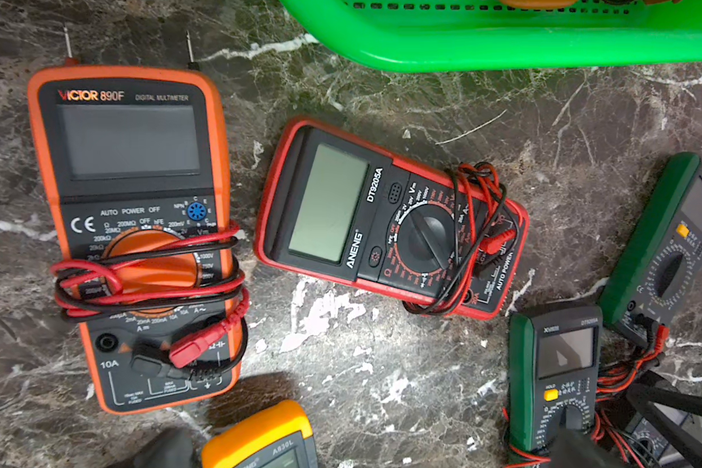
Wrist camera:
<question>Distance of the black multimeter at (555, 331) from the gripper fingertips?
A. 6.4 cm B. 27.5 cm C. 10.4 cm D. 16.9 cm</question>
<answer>B</answer>
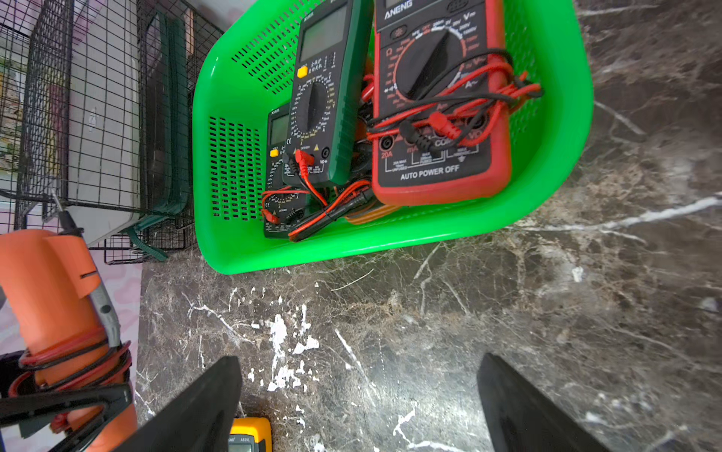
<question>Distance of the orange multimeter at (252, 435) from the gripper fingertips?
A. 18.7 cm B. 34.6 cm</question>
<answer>B</answer>
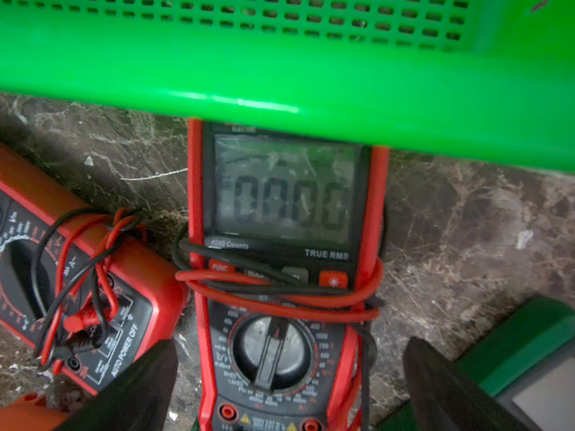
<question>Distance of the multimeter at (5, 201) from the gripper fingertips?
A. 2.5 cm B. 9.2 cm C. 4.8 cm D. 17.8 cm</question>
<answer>D</answer>
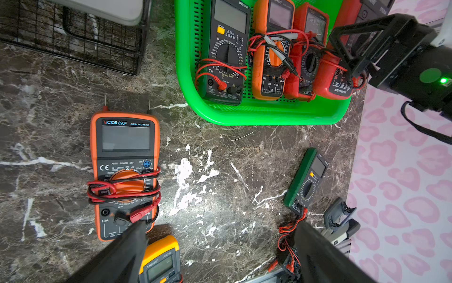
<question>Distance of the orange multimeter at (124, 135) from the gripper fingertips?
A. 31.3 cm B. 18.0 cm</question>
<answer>B</answer>
